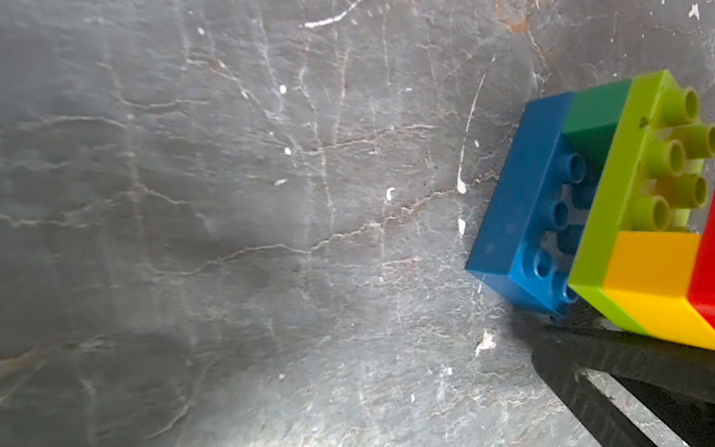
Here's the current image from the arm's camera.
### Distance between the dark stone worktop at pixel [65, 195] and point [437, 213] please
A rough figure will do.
10cm.

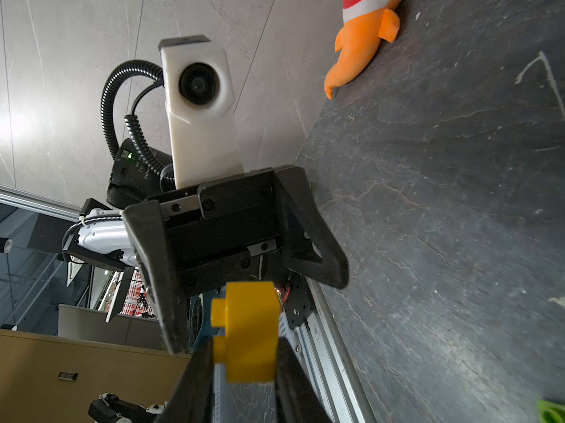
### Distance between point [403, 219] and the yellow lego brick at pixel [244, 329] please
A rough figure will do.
27cm.

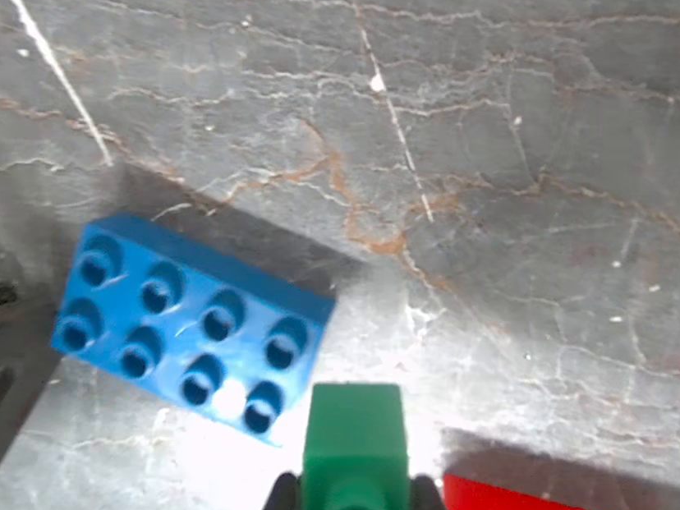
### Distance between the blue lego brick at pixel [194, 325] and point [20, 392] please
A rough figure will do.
4cm.

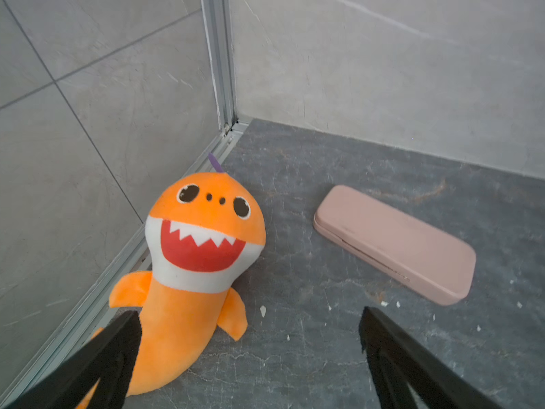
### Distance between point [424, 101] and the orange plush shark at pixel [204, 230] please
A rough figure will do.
38cm.

